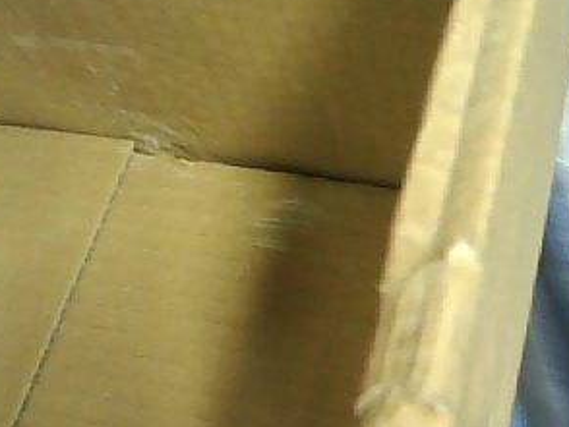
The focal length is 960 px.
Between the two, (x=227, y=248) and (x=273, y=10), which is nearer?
(x=273, y=10)

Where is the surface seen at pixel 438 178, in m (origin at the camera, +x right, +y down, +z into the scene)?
(0.018, -0.004, 0.114)

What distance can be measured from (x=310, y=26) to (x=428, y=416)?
0.19 meters

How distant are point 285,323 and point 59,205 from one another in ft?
0.33

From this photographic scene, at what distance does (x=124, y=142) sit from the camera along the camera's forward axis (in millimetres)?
358

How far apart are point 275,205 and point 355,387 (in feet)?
0.24

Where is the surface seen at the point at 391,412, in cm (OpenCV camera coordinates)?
(1.1, 2.1, 9.8)

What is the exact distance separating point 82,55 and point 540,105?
194 millimetres

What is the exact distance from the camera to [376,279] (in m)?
0.34

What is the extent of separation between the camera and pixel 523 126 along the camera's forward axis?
137 mm

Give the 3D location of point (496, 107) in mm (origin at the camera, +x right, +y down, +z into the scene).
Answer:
(26, -13, 117)

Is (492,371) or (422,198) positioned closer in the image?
(422,198)

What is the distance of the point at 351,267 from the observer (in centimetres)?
33.4

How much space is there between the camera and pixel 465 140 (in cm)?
11.6

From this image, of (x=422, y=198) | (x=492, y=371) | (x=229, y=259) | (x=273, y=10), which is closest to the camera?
(x=422, y=198)

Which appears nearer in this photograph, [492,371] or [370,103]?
[492,371]

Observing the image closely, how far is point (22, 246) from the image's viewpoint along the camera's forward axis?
0.36 m

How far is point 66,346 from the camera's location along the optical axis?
333 mm

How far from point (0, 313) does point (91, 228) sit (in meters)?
0.04

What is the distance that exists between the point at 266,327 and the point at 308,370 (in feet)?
0.07

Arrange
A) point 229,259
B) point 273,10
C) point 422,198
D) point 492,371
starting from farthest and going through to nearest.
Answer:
point 229,259, point 273,10, point 492,371, point 422,198

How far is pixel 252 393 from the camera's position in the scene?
0.31 metres

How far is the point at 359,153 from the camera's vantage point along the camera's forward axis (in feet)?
1.07
